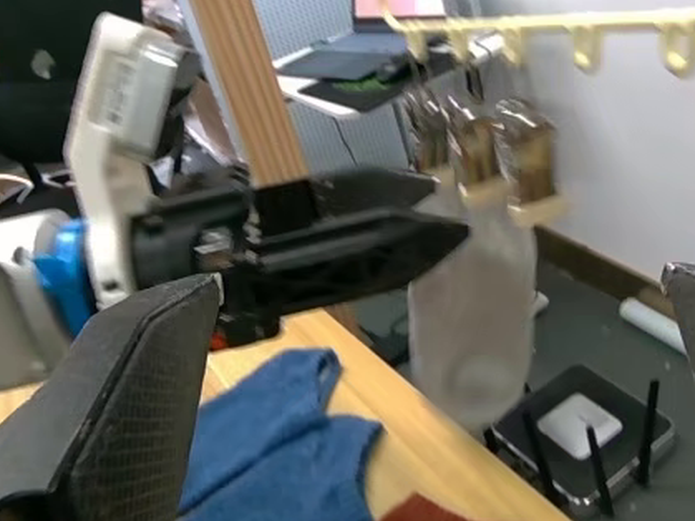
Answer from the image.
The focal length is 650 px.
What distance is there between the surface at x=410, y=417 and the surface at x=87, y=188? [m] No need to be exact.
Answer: 0.27 m.
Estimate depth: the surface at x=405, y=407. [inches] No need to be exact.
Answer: 17 in.
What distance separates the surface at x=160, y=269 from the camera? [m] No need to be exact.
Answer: 0.23 m.
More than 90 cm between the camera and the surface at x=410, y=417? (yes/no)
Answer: No.
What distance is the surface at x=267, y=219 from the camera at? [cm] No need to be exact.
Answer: 26 cm.
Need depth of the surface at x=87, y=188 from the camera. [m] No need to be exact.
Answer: 0.23 m.
